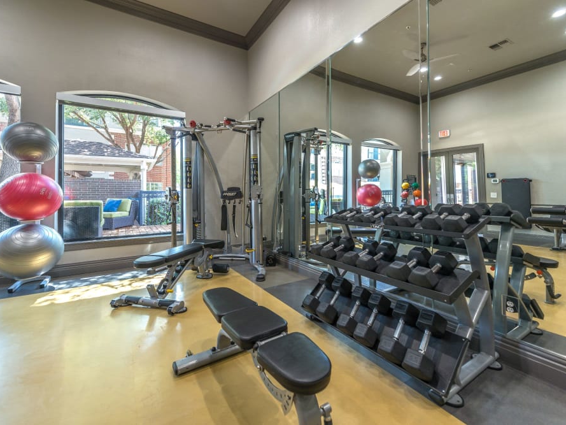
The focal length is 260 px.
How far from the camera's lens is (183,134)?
13.6ft

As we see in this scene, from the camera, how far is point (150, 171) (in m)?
4.60

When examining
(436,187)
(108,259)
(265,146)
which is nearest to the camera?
(436,187)

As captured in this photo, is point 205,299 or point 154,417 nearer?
point 154,417

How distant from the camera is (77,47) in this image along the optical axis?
12.4 feet

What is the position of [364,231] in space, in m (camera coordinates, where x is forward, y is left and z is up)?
(3.09, -0.97, -0.23)

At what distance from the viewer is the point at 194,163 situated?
4.53 m

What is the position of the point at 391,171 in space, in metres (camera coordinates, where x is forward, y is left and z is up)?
(2.63, -1.10, 0.42)

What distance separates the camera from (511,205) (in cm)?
195

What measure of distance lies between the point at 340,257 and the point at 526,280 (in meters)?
1.39

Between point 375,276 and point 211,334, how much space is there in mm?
1416

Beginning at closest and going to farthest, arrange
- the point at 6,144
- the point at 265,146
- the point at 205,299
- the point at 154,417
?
the point at 154,417 → the point at 205,299 → the point at 6,144 → the point at 265,146

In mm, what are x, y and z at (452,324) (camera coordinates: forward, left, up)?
(1993, -1291, -854)

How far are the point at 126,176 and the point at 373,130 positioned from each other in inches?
156

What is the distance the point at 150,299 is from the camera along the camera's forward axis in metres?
2.67

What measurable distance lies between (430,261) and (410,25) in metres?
2.13

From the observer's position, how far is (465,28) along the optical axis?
204cm

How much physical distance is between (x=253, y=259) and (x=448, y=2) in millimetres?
3550

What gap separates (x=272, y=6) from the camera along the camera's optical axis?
4173mm

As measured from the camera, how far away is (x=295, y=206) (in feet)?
13.7

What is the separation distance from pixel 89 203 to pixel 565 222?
546 cm

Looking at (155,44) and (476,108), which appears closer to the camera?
(476,108)

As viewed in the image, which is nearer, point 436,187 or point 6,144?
point 436,187
